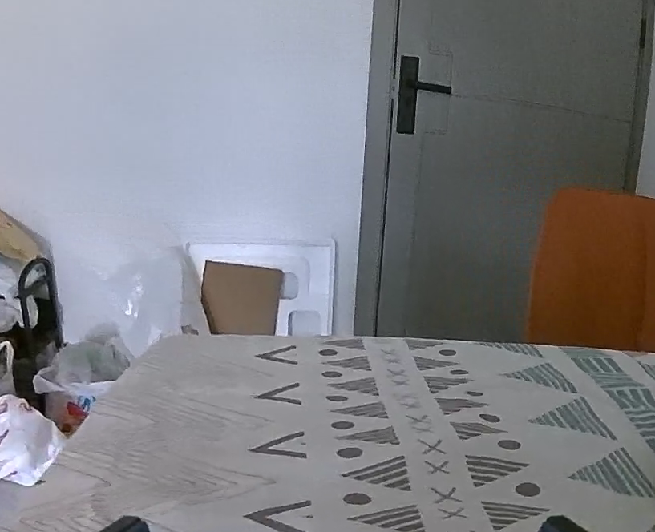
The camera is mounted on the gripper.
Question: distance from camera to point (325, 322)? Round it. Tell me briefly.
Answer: Close to 186 centimetres.

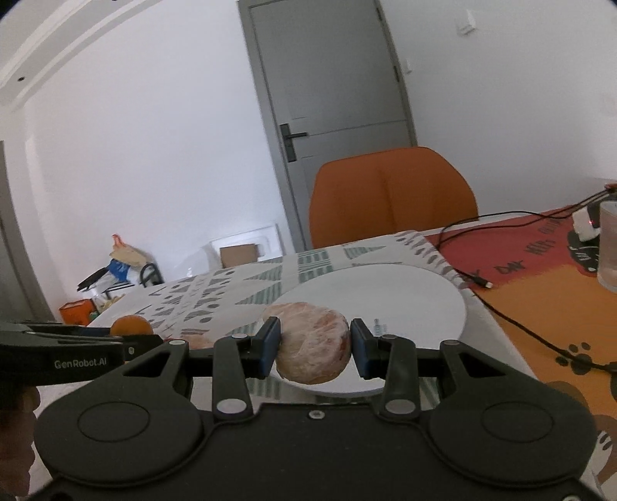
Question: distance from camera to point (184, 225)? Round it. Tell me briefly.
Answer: Close to 175 centimetres.

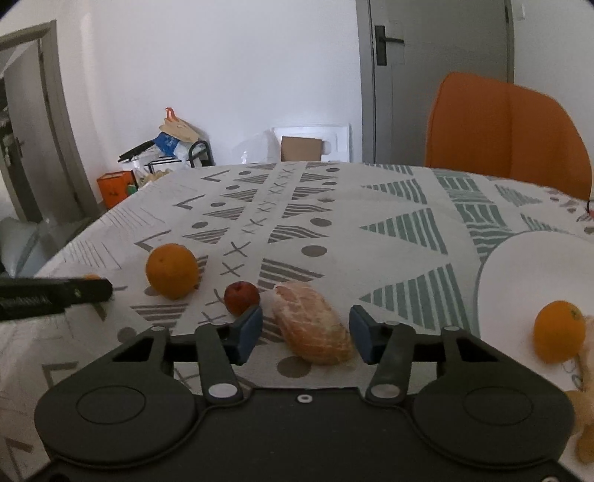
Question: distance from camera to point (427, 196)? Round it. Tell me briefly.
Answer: Close to 28 centimetres.

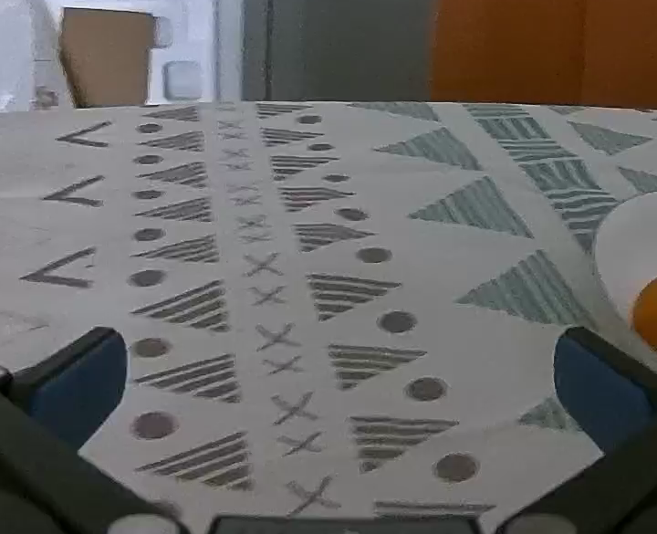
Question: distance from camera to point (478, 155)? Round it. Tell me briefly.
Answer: Close to 49 centimetres.

